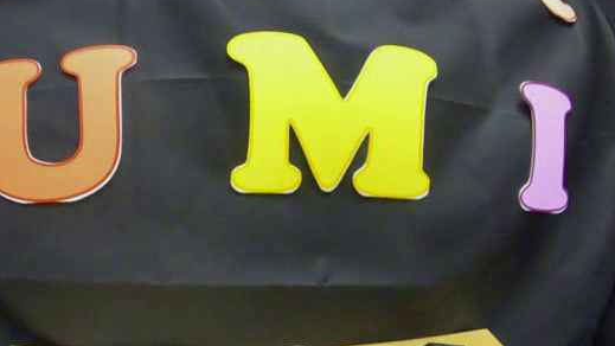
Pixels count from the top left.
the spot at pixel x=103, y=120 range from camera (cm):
47.2
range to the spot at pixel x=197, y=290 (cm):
54.5
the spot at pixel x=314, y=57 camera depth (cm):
54.1
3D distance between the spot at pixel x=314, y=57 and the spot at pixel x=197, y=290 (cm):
44.9
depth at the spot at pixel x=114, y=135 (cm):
47.9
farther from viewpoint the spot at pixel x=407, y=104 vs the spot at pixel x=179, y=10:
spot at pixel x=407, y=104
